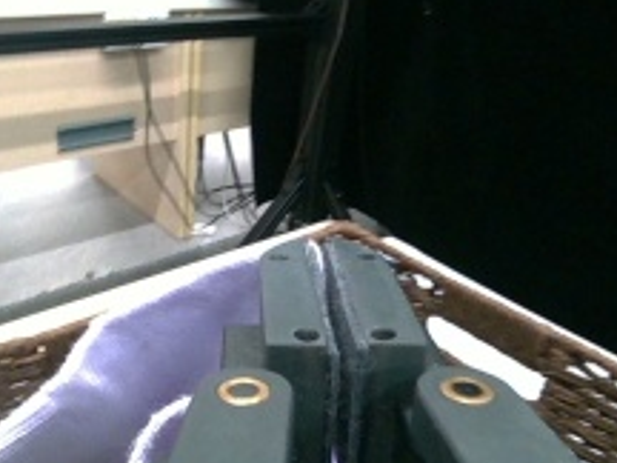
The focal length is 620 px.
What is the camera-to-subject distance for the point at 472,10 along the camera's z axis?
4.734 feet

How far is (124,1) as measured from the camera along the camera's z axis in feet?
4.656

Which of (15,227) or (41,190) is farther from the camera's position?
(41,190)

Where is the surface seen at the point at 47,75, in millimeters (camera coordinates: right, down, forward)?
(-633, -376, 1460)

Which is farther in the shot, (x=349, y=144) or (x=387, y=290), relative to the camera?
(x=349, y=144)

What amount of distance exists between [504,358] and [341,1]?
128.8cm

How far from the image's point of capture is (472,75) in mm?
1478

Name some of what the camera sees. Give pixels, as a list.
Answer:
- sock (118, 378)

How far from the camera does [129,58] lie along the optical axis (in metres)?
1.590

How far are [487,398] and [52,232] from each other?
2001 mm

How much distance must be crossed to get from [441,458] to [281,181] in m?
1.771

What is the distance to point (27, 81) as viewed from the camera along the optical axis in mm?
1432

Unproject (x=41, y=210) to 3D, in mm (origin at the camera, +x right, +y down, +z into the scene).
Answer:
(-896, -72, 2007)

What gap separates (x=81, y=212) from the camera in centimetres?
202.7

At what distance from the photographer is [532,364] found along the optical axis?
1.218ft

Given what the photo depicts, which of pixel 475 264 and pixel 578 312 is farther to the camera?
pixel 475 264

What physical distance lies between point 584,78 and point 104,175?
5.299 feet

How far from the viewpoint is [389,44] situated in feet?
5.328
